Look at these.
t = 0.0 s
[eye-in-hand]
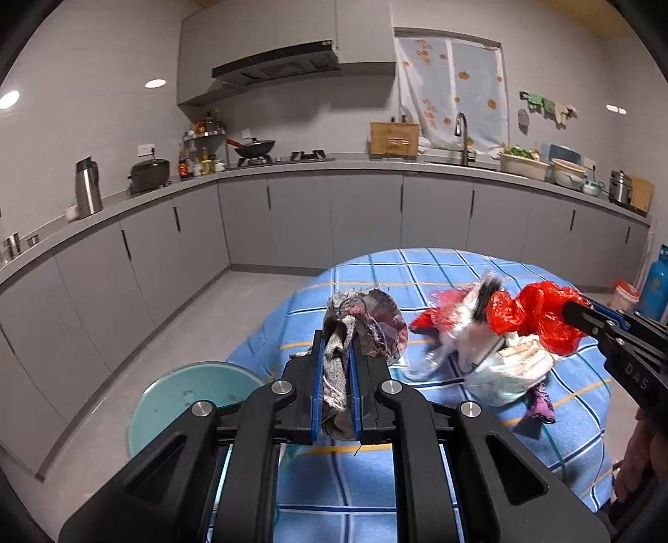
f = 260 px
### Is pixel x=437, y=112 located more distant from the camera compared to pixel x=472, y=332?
yes

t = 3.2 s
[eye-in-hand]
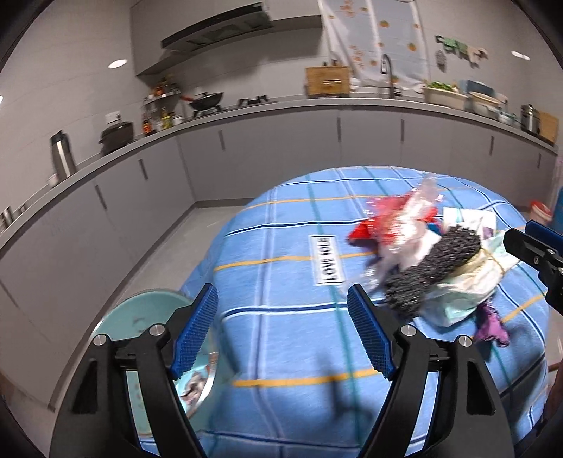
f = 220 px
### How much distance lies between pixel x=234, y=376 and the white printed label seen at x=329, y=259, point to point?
0.6 ft

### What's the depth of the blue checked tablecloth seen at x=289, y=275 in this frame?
0.8 ft

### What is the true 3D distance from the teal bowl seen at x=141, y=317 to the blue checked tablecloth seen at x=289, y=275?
0.9 ft

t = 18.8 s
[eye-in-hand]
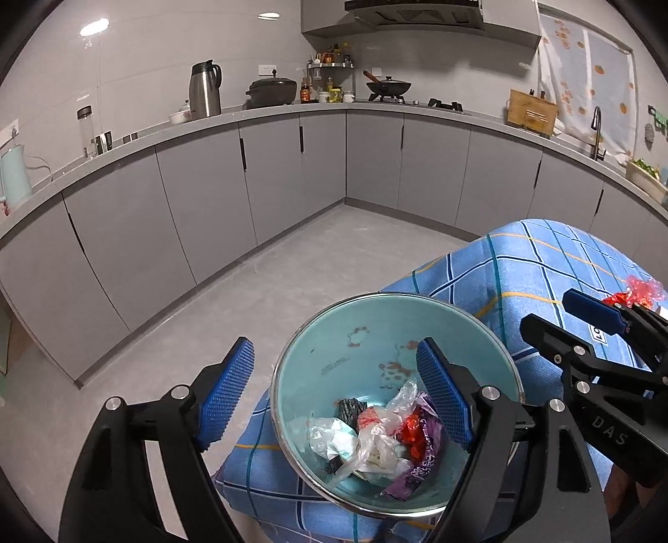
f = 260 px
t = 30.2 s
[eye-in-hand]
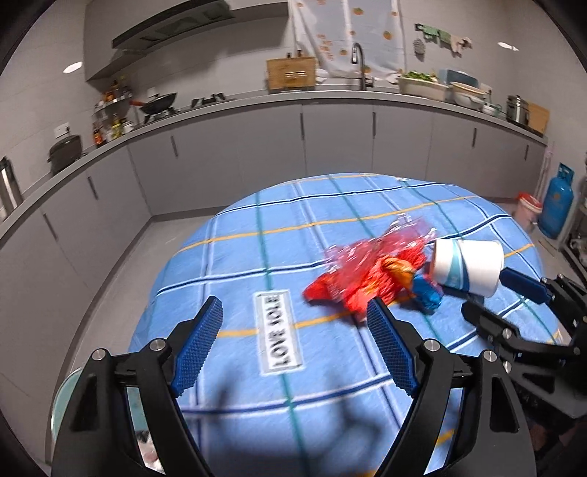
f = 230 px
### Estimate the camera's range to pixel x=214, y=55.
4.2 ft

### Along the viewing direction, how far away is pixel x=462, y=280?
0.7 ft

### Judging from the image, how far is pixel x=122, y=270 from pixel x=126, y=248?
0.5 ft

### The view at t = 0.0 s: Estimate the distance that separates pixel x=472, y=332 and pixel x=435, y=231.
4.4 ft

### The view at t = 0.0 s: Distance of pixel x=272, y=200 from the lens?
5.2 ft

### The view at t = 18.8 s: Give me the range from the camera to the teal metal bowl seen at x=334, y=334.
0.9 ft

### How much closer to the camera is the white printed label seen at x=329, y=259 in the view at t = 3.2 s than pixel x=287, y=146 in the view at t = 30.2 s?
3.3 ft

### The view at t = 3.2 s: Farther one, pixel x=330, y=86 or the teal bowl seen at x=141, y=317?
pixel x=330, y=86

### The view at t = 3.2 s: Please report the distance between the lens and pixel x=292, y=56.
4.7 ft

